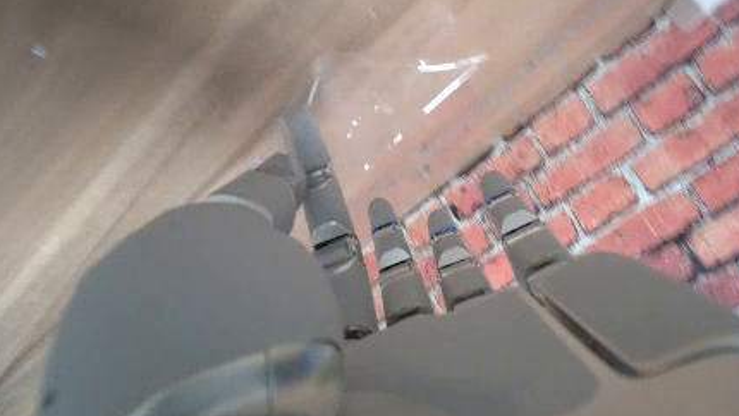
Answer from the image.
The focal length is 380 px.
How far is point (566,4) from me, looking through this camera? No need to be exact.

35 cm

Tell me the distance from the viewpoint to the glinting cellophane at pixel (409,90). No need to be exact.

30 cm

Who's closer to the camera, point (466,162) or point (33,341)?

point (33,341)

